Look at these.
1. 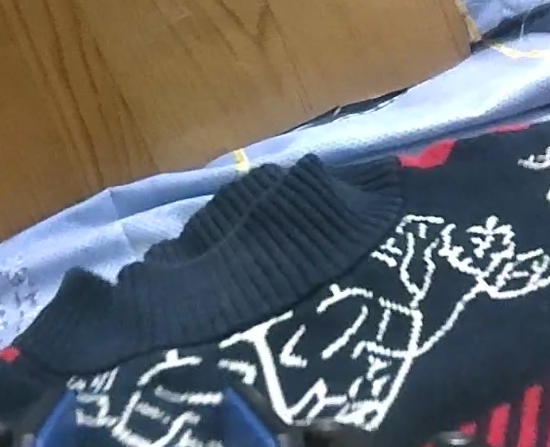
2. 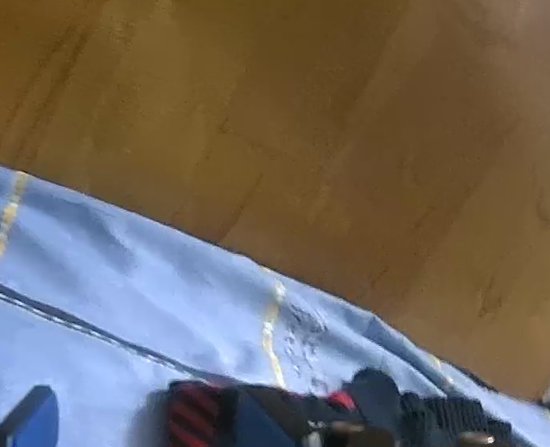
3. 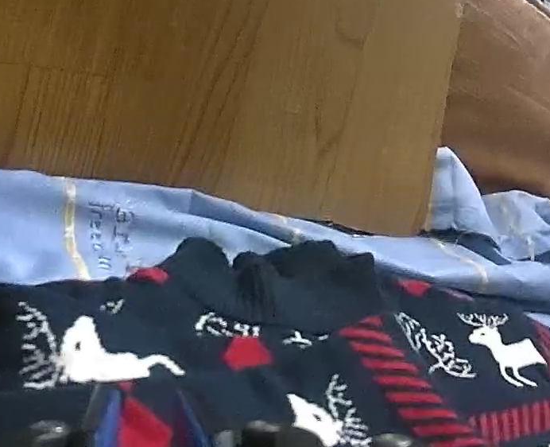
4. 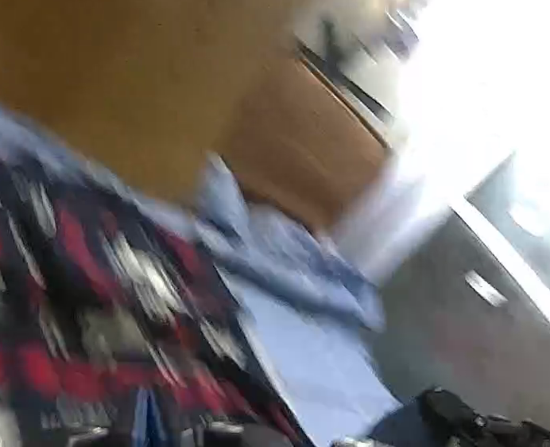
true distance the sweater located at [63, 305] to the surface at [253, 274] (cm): 34
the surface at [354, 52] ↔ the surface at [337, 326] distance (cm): 36
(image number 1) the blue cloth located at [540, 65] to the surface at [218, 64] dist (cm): 15
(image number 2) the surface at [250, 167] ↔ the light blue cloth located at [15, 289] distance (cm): 15
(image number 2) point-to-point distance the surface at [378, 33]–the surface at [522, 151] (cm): 13
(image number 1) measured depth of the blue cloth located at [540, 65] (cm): 24
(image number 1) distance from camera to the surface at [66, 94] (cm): 26
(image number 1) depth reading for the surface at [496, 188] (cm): 20
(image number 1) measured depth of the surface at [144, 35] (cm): 25
